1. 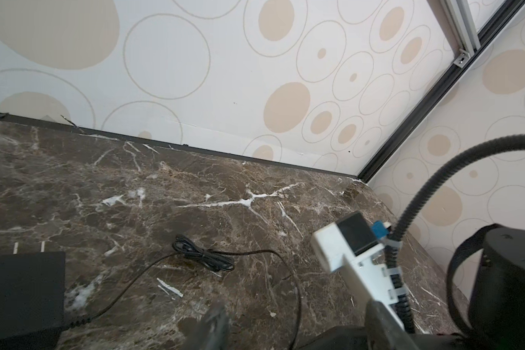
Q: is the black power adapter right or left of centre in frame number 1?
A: left
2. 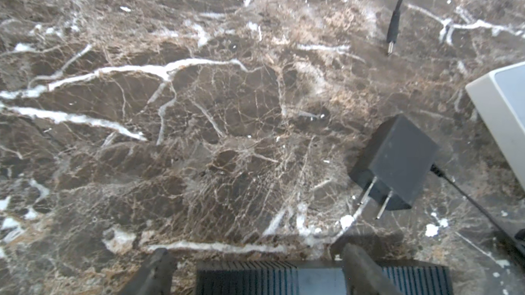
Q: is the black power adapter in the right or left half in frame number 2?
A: right
